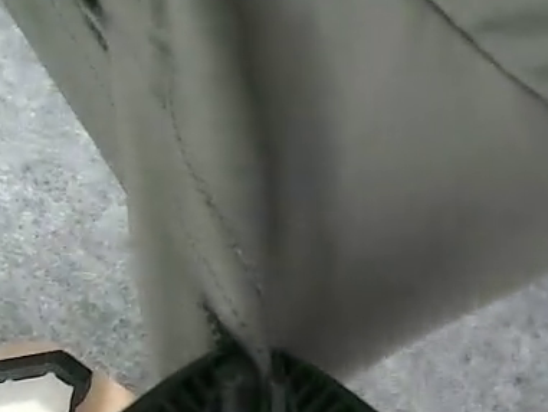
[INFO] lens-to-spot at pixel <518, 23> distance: 15.3 centimetres
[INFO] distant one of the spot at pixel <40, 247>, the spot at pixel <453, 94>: the spot at pixel <40, 247>
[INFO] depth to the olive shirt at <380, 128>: 16.5 centimetres
